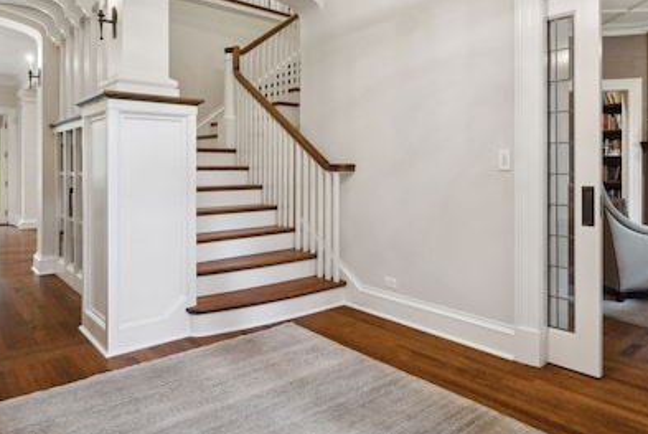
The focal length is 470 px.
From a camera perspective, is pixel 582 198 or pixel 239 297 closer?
pixel 582 198

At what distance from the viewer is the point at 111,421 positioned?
7.26 feet

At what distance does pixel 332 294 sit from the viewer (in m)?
3.93

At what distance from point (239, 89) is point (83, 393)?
3381 millimetres

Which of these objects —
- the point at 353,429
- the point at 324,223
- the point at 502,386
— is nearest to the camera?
the point at 353,429

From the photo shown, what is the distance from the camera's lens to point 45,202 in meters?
4.96

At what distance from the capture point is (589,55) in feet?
8.15

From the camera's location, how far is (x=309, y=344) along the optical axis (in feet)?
10.2

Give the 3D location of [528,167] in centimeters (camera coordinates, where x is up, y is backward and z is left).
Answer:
(30, -271, -118)

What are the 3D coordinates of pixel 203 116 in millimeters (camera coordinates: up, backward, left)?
(1351, -6049, 1600)

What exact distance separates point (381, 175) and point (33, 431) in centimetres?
261

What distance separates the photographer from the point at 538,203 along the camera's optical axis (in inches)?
106

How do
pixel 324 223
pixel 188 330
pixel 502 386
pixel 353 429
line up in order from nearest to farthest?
pixel 353 429
pixel 502 386
pixel 188 330
pixel 324 223

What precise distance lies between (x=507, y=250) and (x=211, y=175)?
2818mm

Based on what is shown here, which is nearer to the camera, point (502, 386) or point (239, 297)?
point (502, 386)

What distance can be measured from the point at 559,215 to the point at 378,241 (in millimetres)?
1387

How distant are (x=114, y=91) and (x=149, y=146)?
15.5 inches

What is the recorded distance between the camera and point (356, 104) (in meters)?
3.78

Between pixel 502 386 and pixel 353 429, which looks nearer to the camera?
pixel 353 429

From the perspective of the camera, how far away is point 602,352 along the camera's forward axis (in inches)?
114

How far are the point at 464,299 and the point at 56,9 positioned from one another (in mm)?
4415

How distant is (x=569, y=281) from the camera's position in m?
2.73

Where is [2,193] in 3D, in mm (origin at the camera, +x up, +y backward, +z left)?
(486, -9065, 6316)
